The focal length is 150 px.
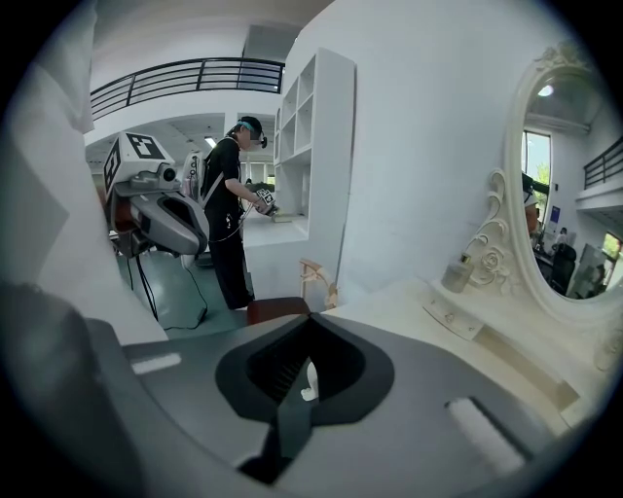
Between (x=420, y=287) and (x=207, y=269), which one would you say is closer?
(x=420, y=287)

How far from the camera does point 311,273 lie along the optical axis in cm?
78.7

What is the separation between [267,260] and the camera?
0.84m

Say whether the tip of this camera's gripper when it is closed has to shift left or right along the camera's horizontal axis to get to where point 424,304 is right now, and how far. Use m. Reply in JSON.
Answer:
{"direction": "right", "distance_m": 0.368}

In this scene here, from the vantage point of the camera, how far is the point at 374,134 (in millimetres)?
650

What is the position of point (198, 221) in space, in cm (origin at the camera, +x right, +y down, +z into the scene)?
(-13.8, -3.0, 15.1)

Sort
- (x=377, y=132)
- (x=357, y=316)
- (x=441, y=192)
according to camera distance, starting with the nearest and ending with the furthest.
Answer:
(x=357, y=316), (x=441, y=192), (x=377, y=132)

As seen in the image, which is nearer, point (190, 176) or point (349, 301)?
point (190, 176)

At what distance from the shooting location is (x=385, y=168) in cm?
63.7

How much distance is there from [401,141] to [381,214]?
36.8 cm

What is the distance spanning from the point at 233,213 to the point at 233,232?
0.485 feet

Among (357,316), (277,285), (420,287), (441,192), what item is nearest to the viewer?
(357,316)

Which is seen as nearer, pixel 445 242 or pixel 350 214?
pixel 445 242

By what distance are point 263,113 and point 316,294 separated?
3.41m

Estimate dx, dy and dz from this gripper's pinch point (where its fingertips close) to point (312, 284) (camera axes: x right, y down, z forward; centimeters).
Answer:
(1.3, 19.1, 80.7)

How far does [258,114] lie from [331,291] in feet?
11.44

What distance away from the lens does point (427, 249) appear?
50.8cm

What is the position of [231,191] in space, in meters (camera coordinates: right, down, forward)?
(-0.561, -0.382, 0.913)

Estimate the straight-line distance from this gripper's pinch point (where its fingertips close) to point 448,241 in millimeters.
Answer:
604

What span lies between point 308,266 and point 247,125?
1149mm

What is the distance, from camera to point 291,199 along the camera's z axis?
5.297 feet

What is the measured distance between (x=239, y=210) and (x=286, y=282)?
0.67 meters

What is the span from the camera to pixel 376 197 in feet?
2.39

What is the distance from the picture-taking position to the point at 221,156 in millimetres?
812

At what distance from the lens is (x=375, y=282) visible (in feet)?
2.62

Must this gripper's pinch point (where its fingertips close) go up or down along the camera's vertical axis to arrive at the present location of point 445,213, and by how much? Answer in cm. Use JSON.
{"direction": "up", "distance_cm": 17.3}

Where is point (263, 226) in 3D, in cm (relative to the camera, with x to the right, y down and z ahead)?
(-39.0, -16.0, 113.9)
